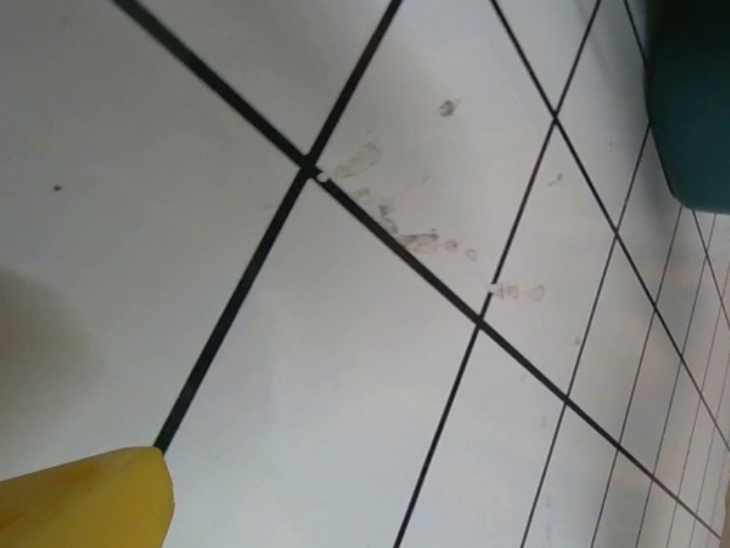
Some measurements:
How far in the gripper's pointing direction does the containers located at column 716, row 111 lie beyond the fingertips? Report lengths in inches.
I'd say 9.8in.
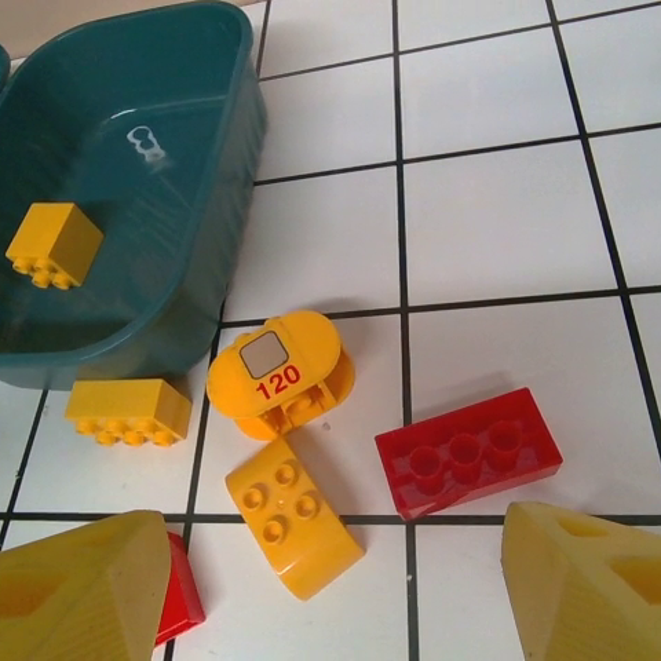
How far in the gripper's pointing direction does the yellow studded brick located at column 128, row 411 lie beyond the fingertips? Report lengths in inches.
I'd say 5.3in.
